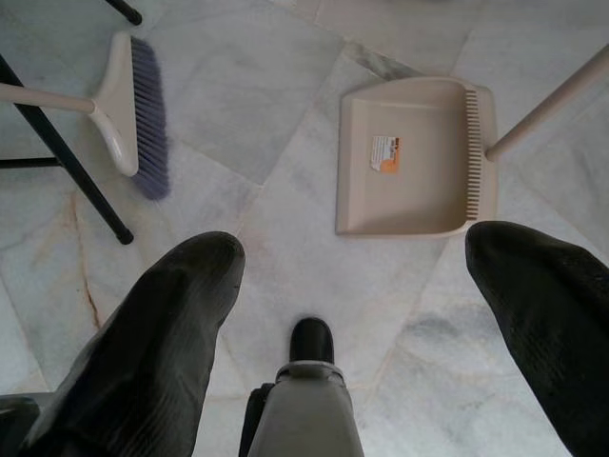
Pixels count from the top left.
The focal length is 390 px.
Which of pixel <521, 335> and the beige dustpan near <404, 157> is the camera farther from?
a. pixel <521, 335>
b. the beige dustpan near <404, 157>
b
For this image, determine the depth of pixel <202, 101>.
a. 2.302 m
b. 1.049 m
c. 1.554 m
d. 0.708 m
d
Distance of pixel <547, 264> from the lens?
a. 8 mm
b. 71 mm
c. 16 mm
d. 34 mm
b
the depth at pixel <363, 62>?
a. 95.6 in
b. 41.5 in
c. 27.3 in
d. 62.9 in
c
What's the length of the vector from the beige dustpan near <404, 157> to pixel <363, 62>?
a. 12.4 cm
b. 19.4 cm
b
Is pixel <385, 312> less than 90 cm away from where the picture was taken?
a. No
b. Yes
b
